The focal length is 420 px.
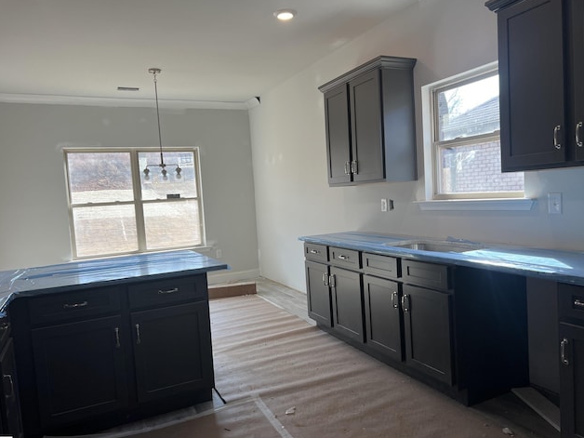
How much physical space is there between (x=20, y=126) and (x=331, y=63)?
12.7ft

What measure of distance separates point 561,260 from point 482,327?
2.02 feet

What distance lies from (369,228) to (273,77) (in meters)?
2.35

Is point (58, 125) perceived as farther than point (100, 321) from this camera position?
Yes

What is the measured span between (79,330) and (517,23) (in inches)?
113

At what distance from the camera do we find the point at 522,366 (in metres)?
2.66

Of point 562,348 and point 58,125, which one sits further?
point 58,125

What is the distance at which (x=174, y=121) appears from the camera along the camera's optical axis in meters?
6.04

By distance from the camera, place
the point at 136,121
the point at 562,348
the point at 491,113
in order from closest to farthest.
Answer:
the point at 562,348, the point at 491,113, the point at 136,121

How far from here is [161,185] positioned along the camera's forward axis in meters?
6.03

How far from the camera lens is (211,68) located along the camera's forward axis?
15.2 feet

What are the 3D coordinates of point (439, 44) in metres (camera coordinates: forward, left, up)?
(3.13, -1.09, 1.30)

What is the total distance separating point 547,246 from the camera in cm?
251

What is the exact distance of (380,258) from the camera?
296 cm

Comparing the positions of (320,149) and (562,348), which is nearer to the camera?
(562,348)

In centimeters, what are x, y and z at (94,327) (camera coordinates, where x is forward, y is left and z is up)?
(235, 110, -61)

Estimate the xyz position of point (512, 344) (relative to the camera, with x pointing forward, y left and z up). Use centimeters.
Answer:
(261, -137, -78)

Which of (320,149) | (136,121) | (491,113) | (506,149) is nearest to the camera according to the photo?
(506,149)

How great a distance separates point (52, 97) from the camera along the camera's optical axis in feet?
17.4

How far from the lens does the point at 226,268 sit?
2.54 m

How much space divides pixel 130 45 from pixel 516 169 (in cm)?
331

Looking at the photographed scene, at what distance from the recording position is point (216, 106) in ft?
20.6

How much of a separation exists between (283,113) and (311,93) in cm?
77
